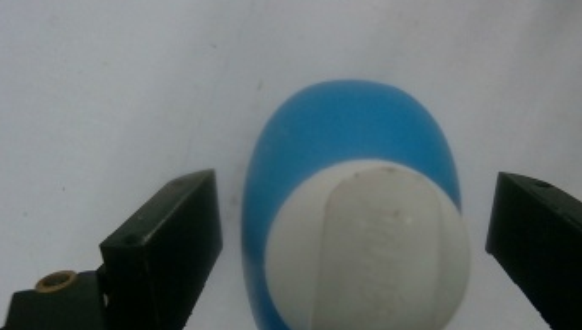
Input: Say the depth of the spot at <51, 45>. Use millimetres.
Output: 252 millimetres
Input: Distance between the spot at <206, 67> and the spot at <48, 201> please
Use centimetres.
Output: 13.8 centimetres
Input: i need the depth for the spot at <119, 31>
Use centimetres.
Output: 24.8 centimetres
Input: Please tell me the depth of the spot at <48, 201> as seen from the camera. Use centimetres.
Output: 25.6 centimetres
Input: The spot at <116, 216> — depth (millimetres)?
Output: 253 millimetres
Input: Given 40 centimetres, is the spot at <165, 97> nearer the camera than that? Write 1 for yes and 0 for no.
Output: 1
